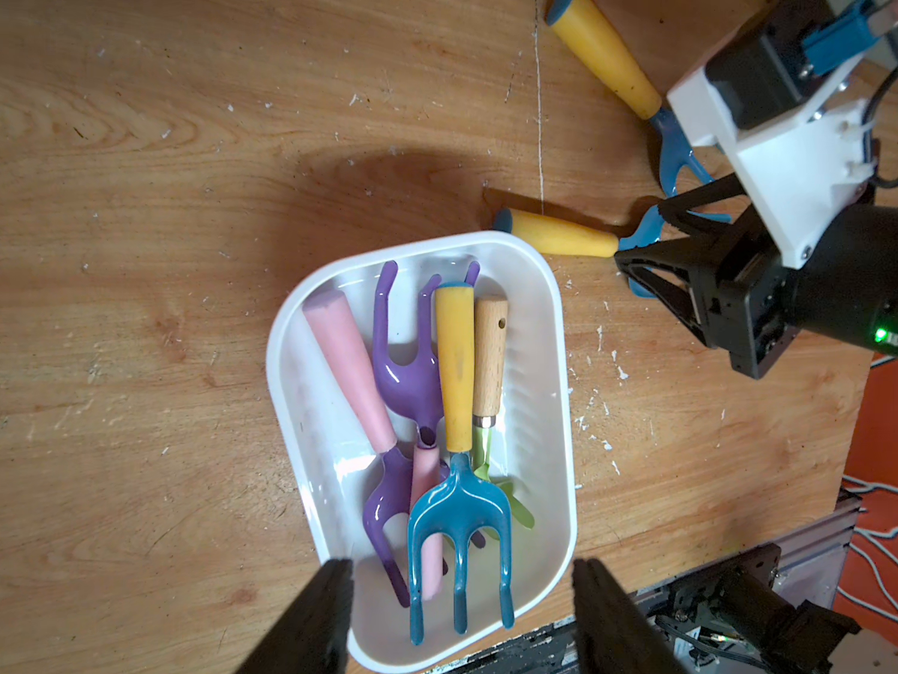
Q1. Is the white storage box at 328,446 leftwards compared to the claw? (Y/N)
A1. Y

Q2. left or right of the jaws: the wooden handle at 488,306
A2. The answer is right.

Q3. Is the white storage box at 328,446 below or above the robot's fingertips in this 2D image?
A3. The white storage box at 328,446 appears above the robot's fingertips in the 2D image.

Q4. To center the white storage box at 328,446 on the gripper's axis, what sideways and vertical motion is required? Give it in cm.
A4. Move 8.5 cm left and 8.7 cm down.

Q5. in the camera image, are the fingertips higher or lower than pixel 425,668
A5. In the camera image, the fingertips appear higher than pixel 425,668.

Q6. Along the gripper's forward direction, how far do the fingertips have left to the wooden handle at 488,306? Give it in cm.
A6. 19.0 cm or so.

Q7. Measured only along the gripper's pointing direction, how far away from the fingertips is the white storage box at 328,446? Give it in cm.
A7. That'd be 15.0 cm.

